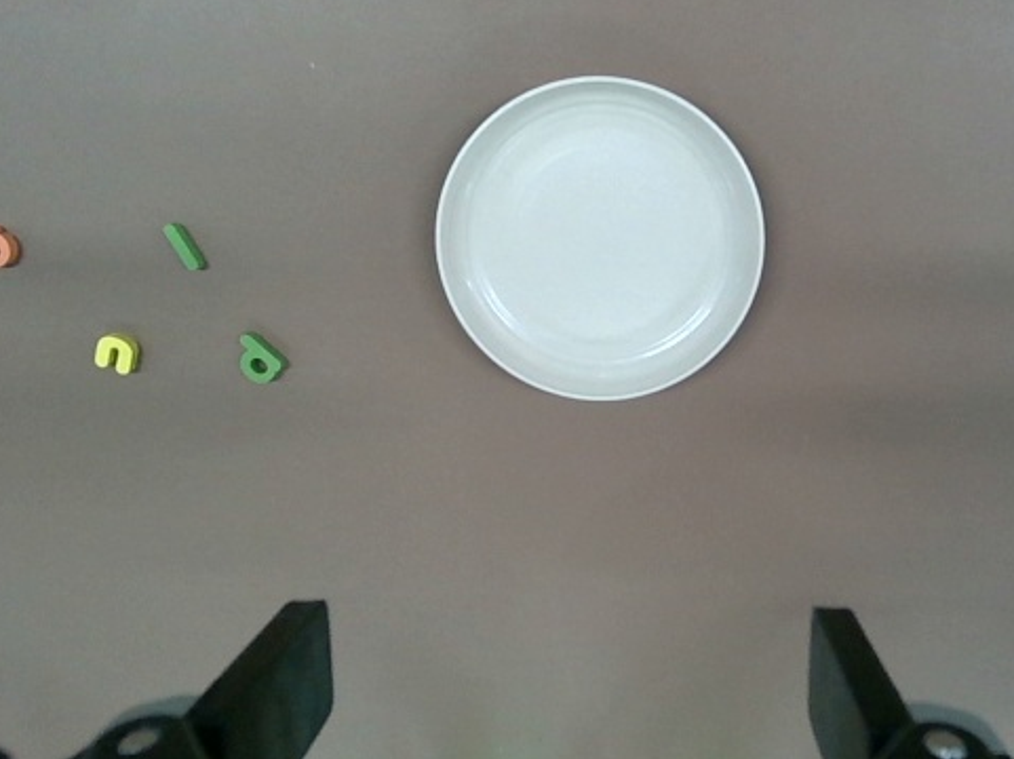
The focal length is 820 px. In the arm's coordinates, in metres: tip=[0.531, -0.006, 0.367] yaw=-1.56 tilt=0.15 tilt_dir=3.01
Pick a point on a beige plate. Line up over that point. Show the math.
Beige plate: at (599, 237)
Going straight down, the gripper lands at: (619, 269)
Error right in the picture ≈ -0.012 m
Error up in the picture ≈ 0.021 m
Picture right, in the arm's axes = (cos(yaw), sin(yaw)) = (cos(-1.56), sin(-1.56)) = (0.011, -1.000)
Picture up, in the arm's axes = (-sin(yaw), cos(yaw)) = (1.000, 0.011)
Move = error right × picture right + error up × picture up = -0.012 × (0.011, -1.000) + 0.021 × (1.000, 0.011) = (0.021, 0.012) m
Goal = tip + move = (0.531, -0.006) + (0.021, 0.012) = (0.552, 0.006) m
Distance to move = √(0.021² + 0.012²) = 0.024 m
Lined up to begin with (within 0.02 m)? 0.024 ≥ 0.02, so no
